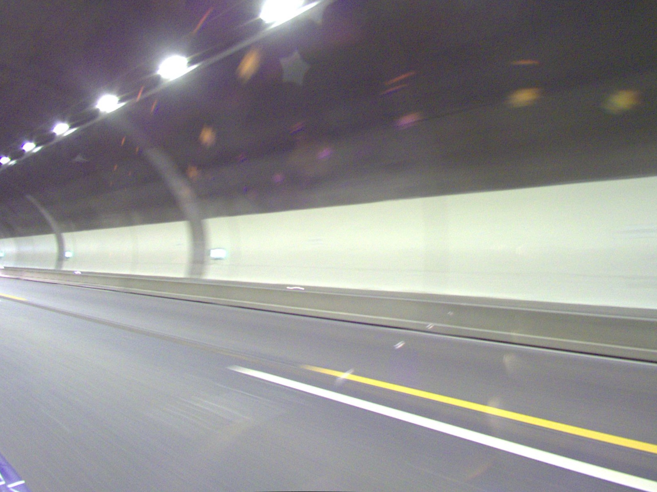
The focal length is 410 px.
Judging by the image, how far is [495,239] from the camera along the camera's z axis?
11927mm

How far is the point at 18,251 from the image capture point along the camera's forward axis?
40143mm

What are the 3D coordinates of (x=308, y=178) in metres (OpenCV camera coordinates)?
(-0.76, -2.46, 15.21)

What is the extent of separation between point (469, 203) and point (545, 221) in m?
2.04

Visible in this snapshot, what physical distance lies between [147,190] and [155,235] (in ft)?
9.70

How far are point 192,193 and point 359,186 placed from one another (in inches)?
371

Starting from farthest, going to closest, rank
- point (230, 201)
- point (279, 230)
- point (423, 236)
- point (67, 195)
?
point (67, 195) > point (230, 201) > point (279, 230) > point (423, 236)

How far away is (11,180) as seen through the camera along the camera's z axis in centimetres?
2920

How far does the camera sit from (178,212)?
2127cm

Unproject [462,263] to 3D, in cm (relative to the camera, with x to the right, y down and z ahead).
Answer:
(399, 52, 1248)

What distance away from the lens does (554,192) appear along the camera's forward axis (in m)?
10.8

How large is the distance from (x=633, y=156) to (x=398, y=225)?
6302 mm

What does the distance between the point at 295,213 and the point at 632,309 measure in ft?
36.0

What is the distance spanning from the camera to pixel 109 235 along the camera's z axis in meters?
27.2

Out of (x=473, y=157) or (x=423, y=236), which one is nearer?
(x=473, y=157)

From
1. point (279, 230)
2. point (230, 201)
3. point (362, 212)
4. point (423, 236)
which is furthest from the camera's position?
point (230, 201)

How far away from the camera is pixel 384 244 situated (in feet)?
46.4

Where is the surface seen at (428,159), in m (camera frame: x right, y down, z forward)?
(2.94, -2.49, 12.30)

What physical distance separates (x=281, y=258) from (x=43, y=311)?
8795 mm

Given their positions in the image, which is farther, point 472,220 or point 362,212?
point 362,212

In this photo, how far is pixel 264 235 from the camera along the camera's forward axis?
17781mm

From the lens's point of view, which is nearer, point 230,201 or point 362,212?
point 362,212

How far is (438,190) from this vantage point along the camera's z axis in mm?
12597
